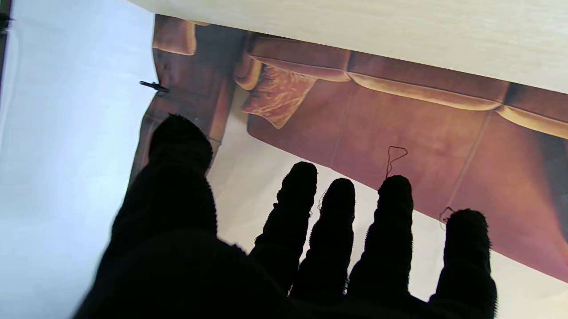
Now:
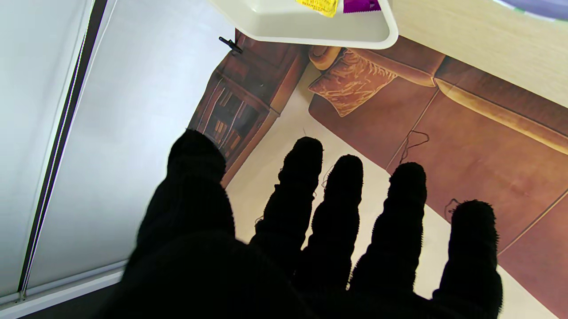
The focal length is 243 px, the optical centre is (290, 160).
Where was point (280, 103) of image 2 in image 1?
[219, 132]
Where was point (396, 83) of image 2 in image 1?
[318, 85]
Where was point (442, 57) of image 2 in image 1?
[348, 52]
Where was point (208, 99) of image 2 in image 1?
[146, 145]
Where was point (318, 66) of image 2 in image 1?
[245, 87]
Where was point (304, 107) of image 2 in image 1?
[242, 129]
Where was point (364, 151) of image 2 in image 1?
[306, 155]
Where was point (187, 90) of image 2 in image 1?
[122, 141]
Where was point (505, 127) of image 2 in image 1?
[414, 100]
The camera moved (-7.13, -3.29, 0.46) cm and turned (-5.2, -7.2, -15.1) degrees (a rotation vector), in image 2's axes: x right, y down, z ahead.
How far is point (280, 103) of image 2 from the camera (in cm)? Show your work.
Same point in image 1: (219, 132)
Lens distortion: small
Without the rotation = (219, 132) rotated by (5.2, 7.2, 15.1) degrees = (262, 97)
Parallax in x = 262 − 280 = -18 px
Pixels from centre = 262 − 290 = -28 px
Depth = (focal length × move right − pixels from centre × move ahead) ÷ parallax = (243 × (-7.13) − (-28) × 0.46) ÷ (-18) = (-1732.59 − (-12.88)) ÷ (-18) = -1719.71 ÷ (-18) = 95.5 cm
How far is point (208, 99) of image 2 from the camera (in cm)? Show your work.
Same point in image 1: (146, 145)
Lens distortion: small
Without the rotation = (146, 145) rotated by (5.2, 7.2, 15.1) degrees = (193, 93)
Parallax in x = 193 − 208 = -15 px
Pixels from centre = 193 − 290 = -97 px
Depth = (focal length × move right − pixels from centre × move ahead) ÷ parallax = (243 × (-7.13) − (-97) × 0.46) ÷ (-15) = (-1732.59 − (-44.62)) ÷ (-15) = -1687.97 ÷ (-15) = 112.5 cm
